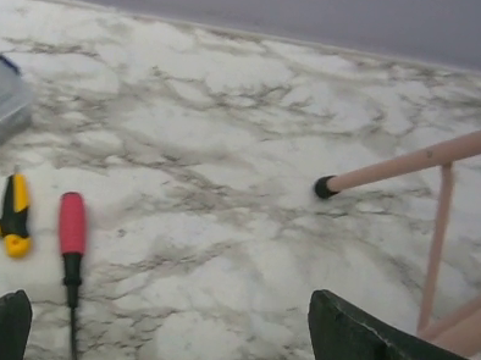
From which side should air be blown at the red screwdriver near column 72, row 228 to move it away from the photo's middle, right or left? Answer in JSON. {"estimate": "right"}
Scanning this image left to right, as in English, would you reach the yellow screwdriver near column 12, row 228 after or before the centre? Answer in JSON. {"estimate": "before"}
